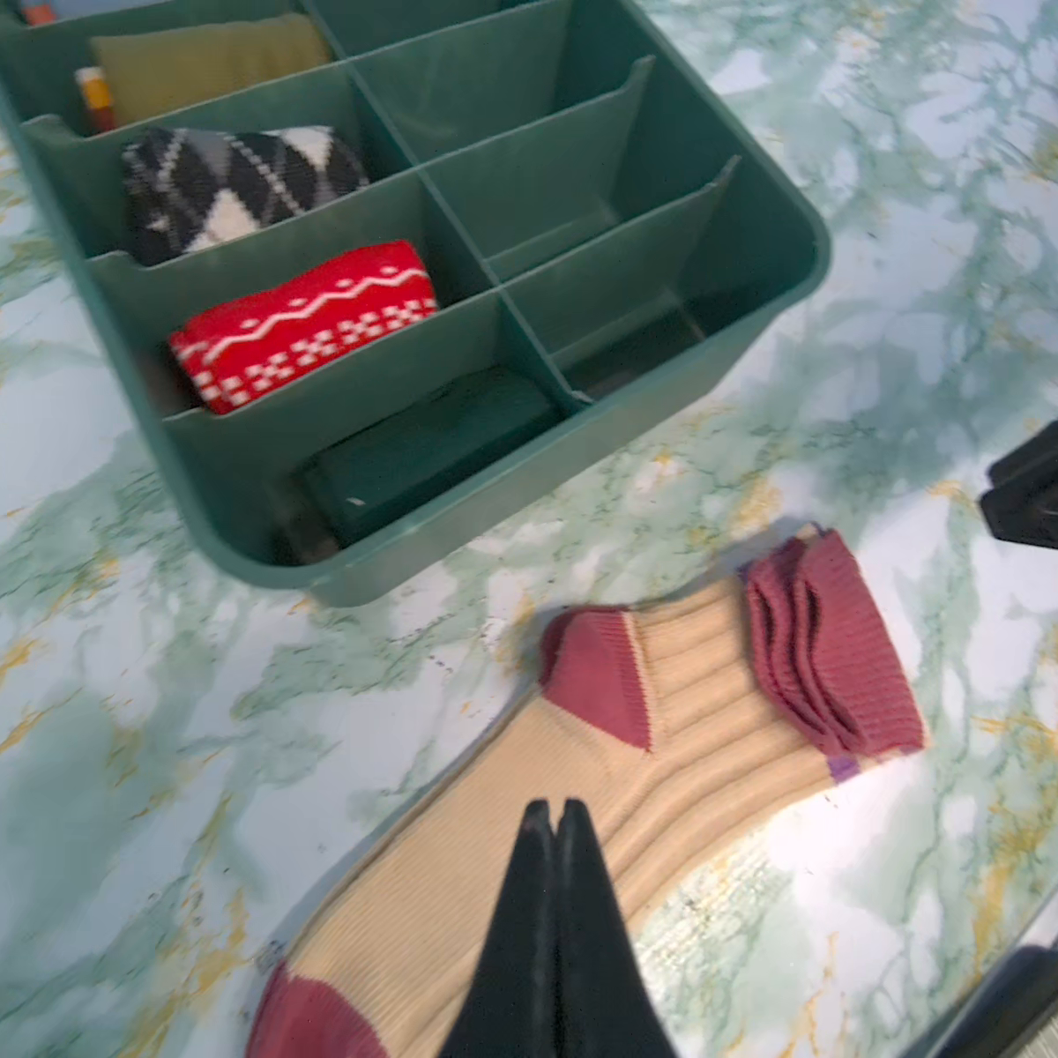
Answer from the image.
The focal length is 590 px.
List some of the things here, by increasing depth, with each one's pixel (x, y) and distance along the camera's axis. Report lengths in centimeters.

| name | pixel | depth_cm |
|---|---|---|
| dark green folded sock | [372, 478] | 19.6 |
| argyle sock | [237, 353] | 19.9 |
| argyle sock | [188, 190] | 20.9 |
| olive folded sock | [149, 75] | 21.9 |
| argyle sock | [659, 718] | 22.9 |

